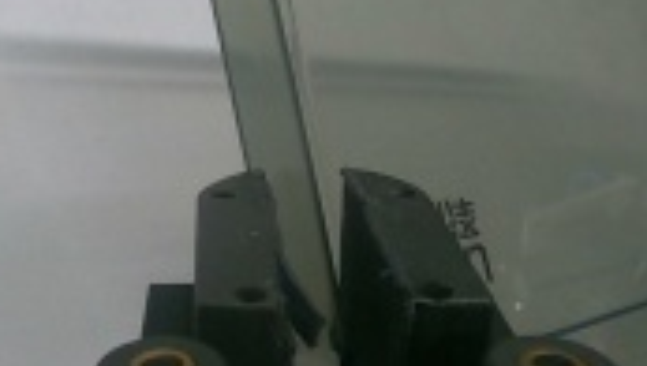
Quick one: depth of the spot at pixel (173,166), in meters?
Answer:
0.166 m
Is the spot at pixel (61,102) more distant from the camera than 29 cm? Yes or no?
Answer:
no
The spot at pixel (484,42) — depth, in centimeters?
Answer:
18.6 cm
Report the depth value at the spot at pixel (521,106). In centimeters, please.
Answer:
19.2 cm
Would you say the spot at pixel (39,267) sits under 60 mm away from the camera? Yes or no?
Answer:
no
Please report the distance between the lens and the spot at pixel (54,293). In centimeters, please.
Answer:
12.9 cm
